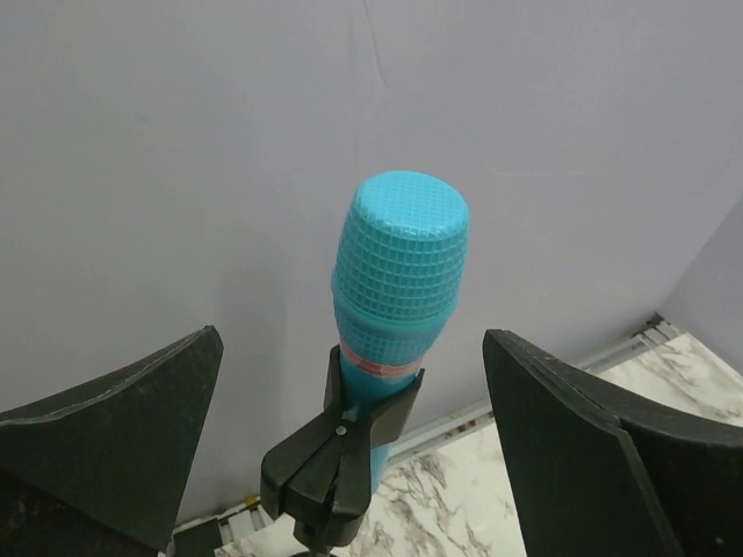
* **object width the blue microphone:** 0.045 m
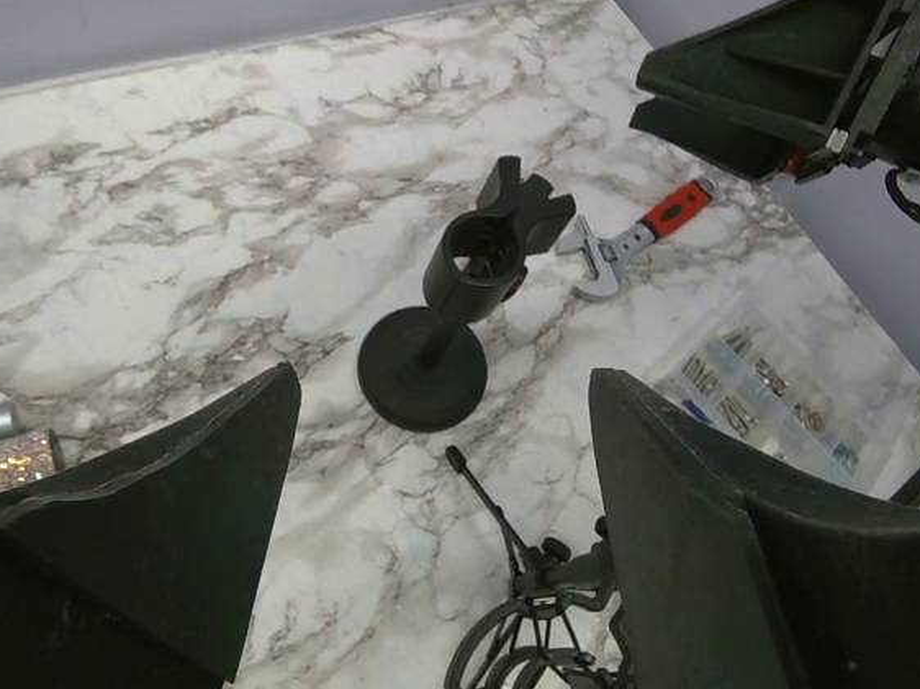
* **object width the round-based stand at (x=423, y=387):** 0.107 m
